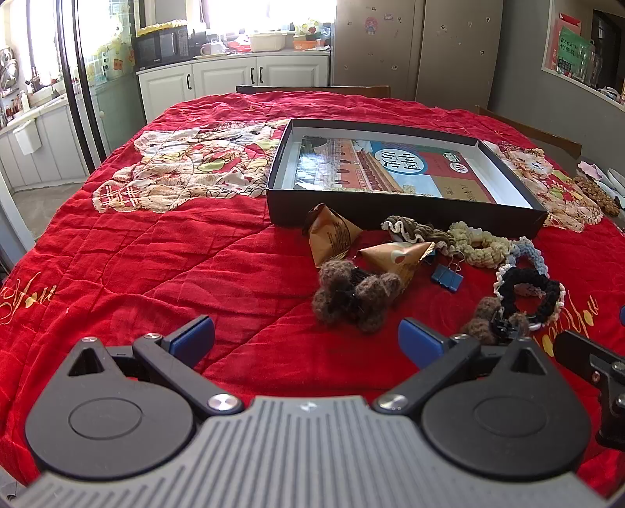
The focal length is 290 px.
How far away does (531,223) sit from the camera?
0.266 m

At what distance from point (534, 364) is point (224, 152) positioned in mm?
437

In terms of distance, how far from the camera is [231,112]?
0.556 meters

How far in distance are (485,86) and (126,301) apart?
5.958 ft

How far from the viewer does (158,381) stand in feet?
0.243

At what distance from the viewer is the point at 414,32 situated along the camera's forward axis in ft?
3.606

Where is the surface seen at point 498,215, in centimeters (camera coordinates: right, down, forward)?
(20.2, -3.5, 26.3)

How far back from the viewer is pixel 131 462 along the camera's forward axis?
3.6 centimetres

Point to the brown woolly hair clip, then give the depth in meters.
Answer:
(354, 295), 0.183 meters

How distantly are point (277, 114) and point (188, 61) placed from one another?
1569 millimetres

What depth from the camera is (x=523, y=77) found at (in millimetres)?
1003

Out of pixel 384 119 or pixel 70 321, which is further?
pixel 384 119

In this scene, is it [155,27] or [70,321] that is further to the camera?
[155,27]

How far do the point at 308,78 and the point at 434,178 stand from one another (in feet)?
5.294

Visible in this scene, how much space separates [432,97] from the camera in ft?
4.357

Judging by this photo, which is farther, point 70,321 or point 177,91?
point 177,91

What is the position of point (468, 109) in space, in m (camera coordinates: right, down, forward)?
(0.905, -0.794, 1.342)

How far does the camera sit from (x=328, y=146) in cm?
41.4
